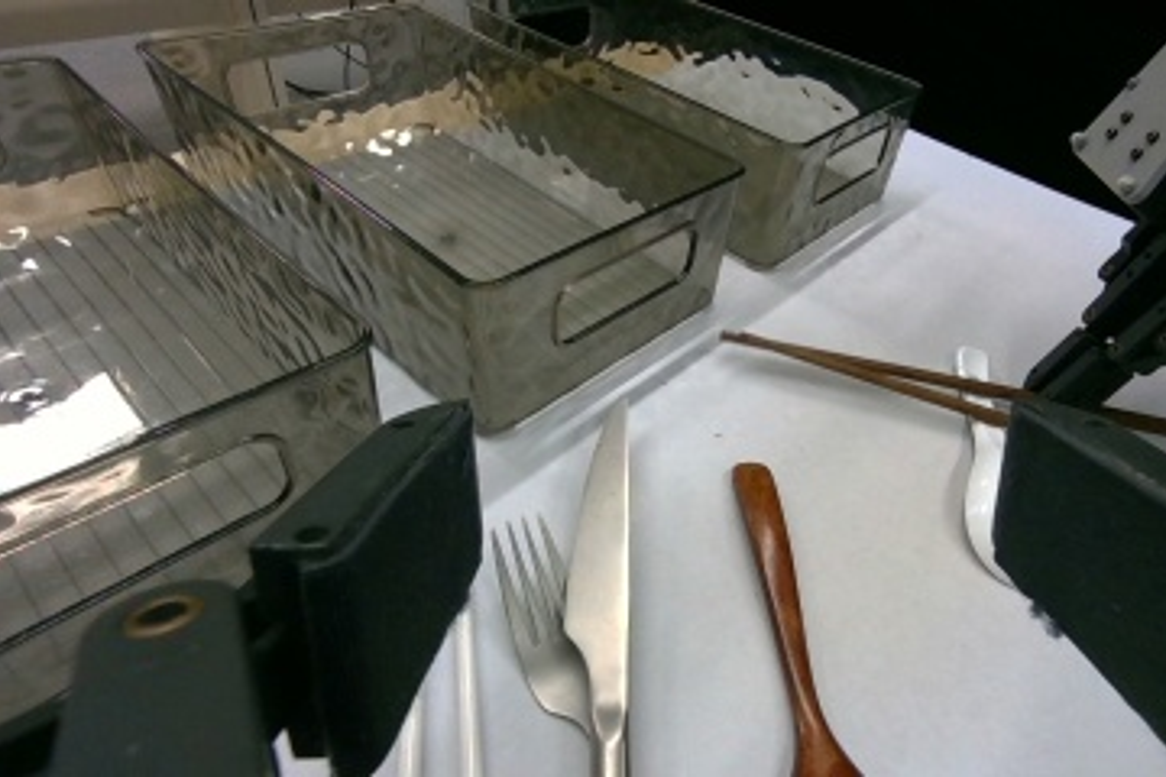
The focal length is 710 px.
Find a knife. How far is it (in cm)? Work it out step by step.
Pixel: (600, 564)
Endpoints: (568, 587), (626, 587)
Size in pixels = 626 − 568 = 58 px
Physical size ≈ 1.9 cm
Depth = focal length × physical size / size in pixels = 710 × 1.9 / 58 = 23.3 cm
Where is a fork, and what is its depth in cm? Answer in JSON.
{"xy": [552, 658], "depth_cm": 21.8}
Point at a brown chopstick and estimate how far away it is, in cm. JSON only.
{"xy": [872, 370], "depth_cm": 34.3}
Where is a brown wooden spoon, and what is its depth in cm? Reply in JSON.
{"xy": [775, 564], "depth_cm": 24.8}
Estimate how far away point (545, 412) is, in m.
0.298
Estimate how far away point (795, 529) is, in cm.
27.3
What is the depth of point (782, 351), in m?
0.343
